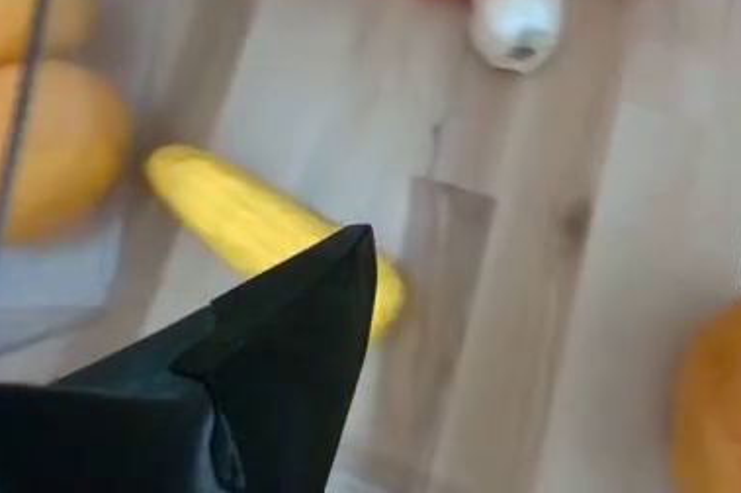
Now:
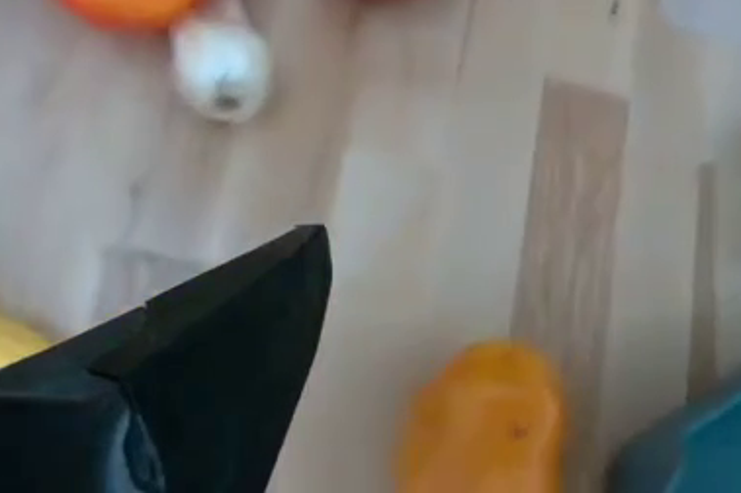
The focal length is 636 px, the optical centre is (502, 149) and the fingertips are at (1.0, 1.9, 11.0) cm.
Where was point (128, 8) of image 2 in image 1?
out of view
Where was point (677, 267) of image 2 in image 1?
out of view
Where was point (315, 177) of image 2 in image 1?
[590, 127]
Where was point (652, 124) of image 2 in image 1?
out of view
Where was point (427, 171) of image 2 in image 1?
[692, 126]
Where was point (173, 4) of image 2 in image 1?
out of view
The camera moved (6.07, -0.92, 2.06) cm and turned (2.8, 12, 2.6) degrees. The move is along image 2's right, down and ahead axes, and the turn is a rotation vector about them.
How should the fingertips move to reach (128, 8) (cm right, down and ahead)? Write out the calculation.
Same point in image 1: out of view, so can't triangulate
Depth by eye ≈ 24.3 cm
Right of the camera ≈ -14.5 cm
Down from the camera ≈ -5.4 cm
Offset = (right, down, depth) - fingertips = (-14.5, -5.4, 24.3) - (1.0, 1.9, 11.0) = (-15.5, -7.3, 13.3) cm
Between the fingers? no
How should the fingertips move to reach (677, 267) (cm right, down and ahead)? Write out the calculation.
Same point in image 1: out of view, so can't triangulate
Depth by eye ≈ 31.6 cm
Right of the camera = (x - centre x) · depth / focal length = (677 - 502) · 31.6 / 636 = 8.7 cm
Down from the camera = (y - centre y) · depth / focal length = (267 - 149) · 31.6 / 636 = 5.9 cm
Offset = (right, down, depth) - fingertips = (8.7, 5.9, 31.6) - (1.0, 1.9, 11.0) = (7.7, 4.0, 20.6) cm
Between the fingers? no
